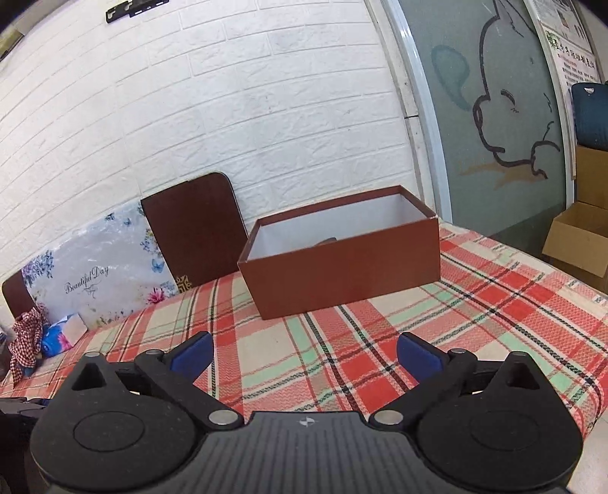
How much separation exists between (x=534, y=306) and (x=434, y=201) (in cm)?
54.3

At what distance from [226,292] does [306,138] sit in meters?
0.40

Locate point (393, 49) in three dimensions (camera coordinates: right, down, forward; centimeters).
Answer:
(22.7, -58.6, 57.0)

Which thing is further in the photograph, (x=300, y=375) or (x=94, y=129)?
(x=94, y=129)

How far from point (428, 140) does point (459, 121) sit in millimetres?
153

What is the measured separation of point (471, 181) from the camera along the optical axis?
74.9 cm

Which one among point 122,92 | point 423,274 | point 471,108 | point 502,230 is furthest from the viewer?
point 502,230

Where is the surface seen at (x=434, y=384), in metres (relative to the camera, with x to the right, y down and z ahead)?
(0.035, 0.033, 0.068)

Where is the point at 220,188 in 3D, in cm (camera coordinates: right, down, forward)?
(-19.9, -17.6, 59.3)

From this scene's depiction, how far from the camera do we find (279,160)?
2.063ft

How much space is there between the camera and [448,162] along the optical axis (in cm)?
70.8

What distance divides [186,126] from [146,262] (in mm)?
332

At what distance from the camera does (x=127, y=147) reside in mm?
519

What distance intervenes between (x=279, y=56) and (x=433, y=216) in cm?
53.0

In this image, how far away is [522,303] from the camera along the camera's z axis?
27.3cm

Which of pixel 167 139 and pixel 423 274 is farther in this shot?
pixel 167 139

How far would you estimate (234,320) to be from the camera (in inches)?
17.92

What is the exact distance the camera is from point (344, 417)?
5.7 cm

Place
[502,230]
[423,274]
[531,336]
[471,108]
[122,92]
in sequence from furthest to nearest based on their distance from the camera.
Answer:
[502,230] → [471,108] → [122,92] → [423,274] → [531,336]

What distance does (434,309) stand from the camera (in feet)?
1.12

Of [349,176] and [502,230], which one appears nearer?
[349,176]

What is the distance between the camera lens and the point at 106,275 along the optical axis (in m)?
0.57

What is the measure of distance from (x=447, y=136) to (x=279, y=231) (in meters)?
0.56
